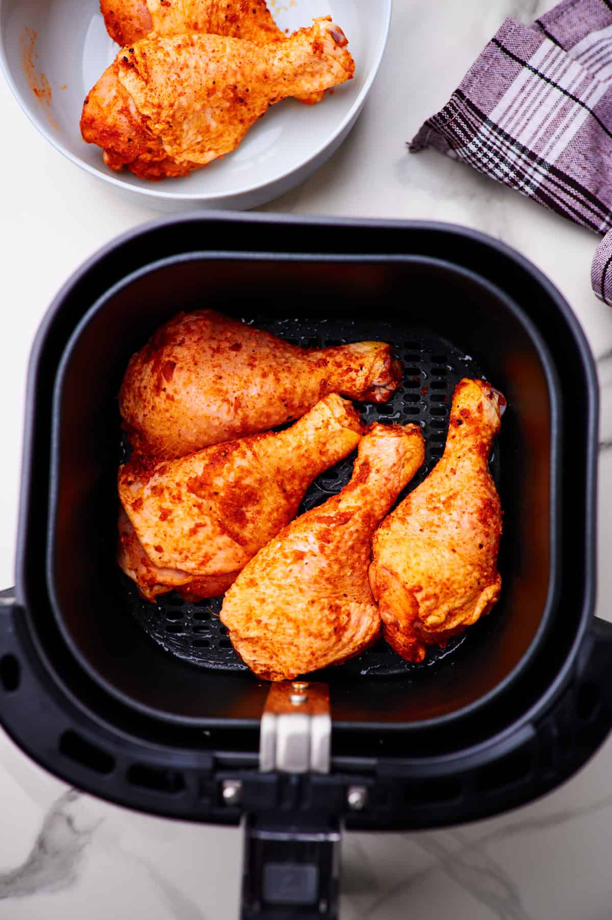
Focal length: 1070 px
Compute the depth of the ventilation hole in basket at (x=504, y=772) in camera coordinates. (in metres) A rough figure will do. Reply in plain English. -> Estimated at 0.42 m.
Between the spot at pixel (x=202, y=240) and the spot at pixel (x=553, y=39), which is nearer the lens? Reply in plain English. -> That would be the spot at pixel (x=202, y=240).
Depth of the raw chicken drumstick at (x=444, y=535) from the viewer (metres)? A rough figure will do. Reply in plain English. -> I'd say 0.47 m.
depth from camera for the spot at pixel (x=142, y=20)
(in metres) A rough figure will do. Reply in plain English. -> Depth: 0.50 m.
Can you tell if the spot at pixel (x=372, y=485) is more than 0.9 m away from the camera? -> No
